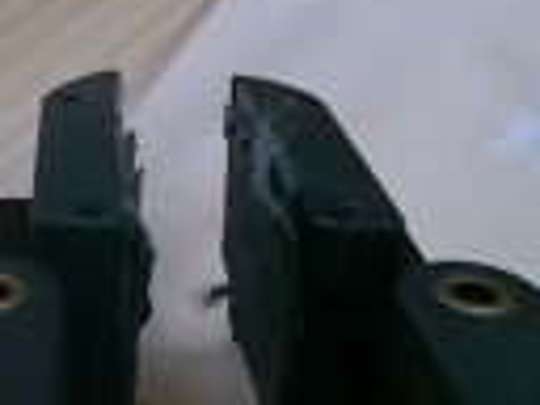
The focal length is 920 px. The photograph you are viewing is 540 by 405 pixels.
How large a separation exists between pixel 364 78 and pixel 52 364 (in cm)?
11.6

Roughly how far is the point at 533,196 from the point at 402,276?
9.5 cm

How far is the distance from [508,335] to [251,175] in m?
0.03

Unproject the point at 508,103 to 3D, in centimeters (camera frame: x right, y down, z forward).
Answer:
(4.2, -1.8, 17.7)

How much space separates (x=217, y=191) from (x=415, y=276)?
55 millimetres

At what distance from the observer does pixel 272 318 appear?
8.5 centimetres

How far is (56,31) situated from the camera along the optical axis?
162mm

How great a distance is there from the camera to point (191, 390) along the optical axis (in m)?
0.10

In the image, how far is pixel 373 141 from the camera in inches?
6.37

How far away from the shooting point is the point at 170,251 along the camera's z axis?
11.7cm

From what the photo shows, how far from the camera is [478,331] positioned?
74 mm

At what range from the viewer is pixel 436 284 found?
7.8 centimetres

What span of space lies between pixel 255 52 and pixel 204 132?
0.094ft

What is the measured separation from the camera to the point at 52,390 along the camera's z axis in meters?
0.06

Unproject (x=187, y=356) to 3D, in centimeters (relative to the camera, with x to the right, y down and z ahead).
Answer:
(-1.0, 1.7, 10.4)

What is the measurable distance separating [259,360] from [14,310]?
2.7 centimetres

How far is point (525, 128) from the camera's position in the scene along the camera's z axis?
17.6cm

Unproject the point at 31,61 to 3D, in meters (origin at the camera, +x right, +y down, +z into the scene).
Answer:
(-0.042, -0.025, 0.157)
